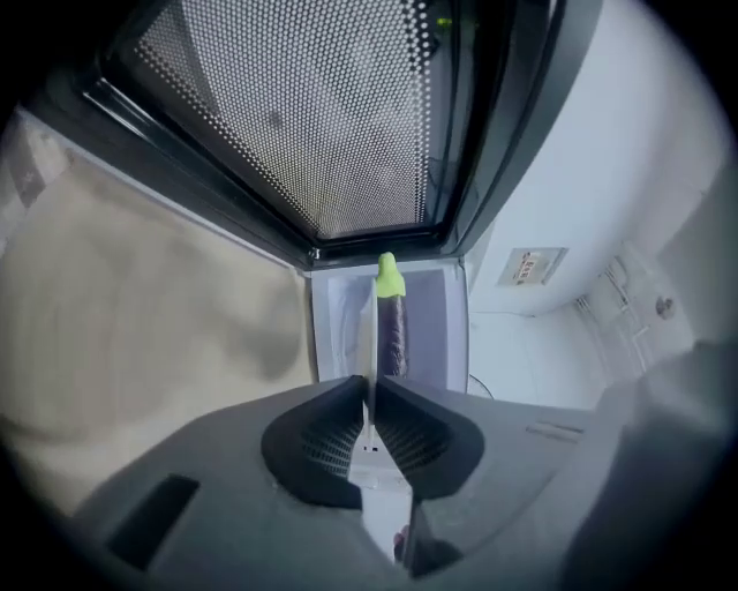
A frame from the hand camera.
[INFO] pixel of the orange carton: No orange carton in this image.
[INFO] range to the eggplant: 0.132 m.
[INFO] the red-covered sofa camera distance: No red-covered sofa visible.
